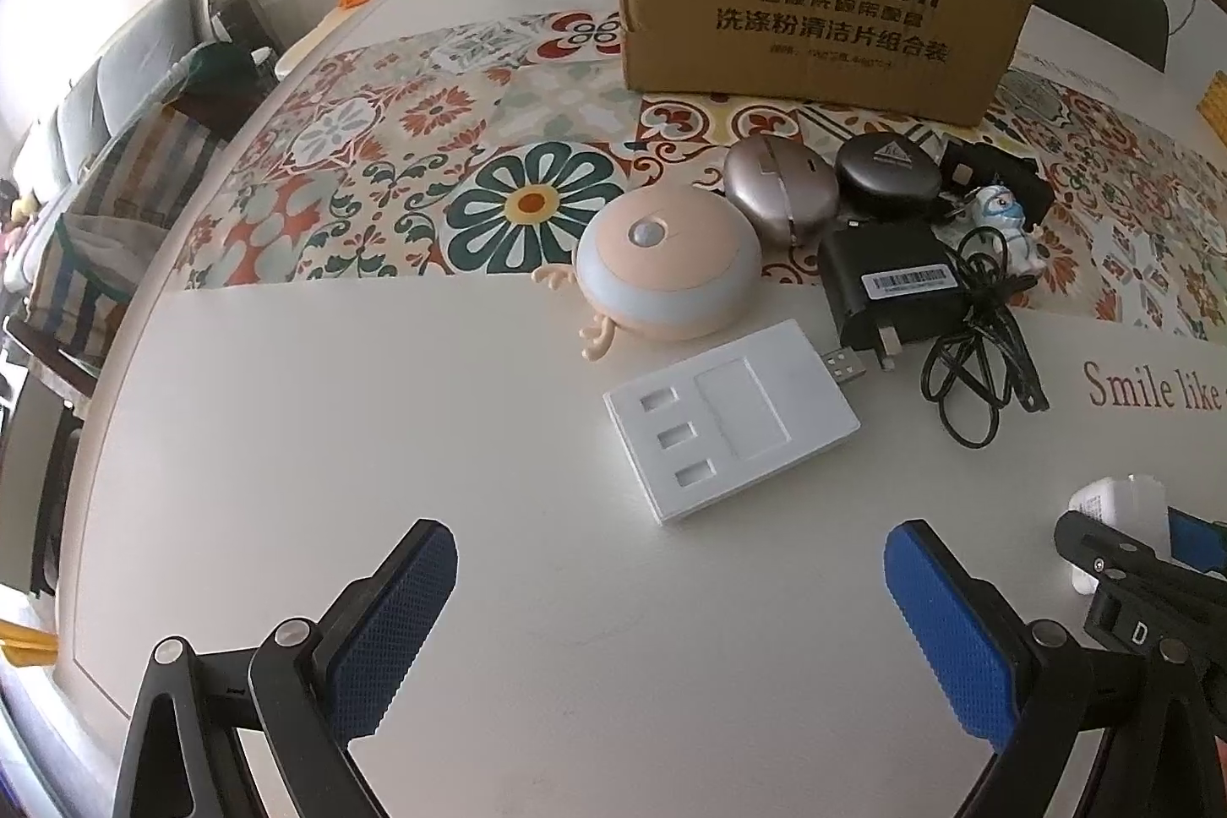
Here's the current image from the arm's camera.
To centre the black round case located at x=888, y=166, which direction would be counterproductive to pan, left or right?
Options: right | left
left
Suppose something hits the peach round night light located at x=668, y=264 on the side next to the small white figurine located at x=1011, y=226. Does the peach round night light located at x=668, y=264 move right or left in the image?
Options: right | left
left
